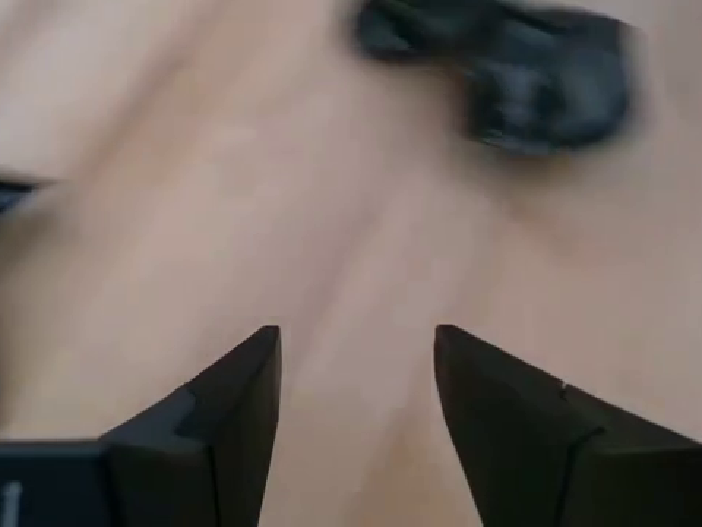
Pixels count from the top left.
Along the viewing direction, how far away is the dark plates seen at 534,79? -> 0.229 m
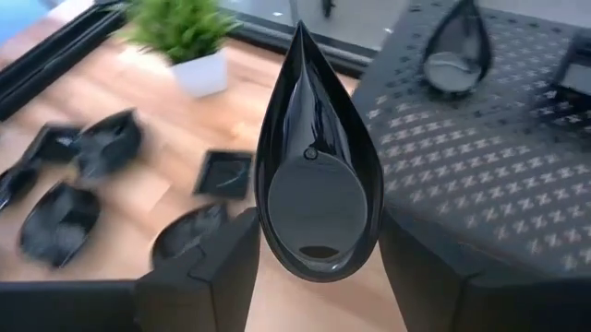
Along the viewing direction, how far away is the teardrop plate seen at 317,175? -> 0.099 m
